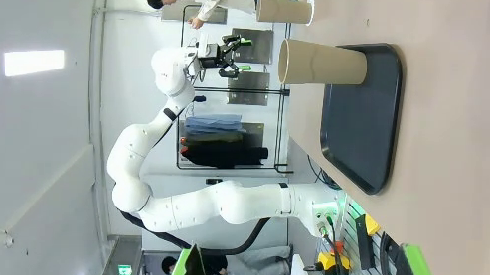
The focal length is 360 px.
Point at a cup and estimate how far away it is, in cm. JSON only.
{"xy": [305, 63], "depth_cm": 62.3}
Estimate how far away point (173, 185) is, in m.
4.381
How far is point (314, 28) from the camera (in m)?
0.999
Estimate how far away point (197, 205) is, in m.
1.095
